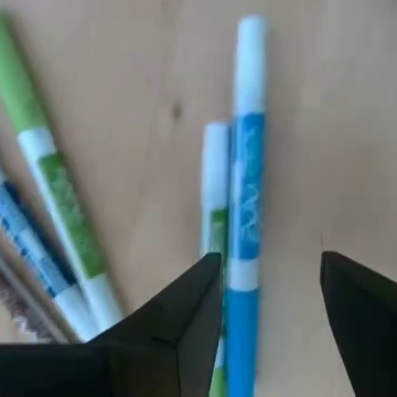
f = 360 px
Seen from the hand camera, aiming at the markers seen at (243,198) calls for a shift up.
Measured along the approach axis, the fingertips are short of the markers seen at (243,198) by 1 centimetre.
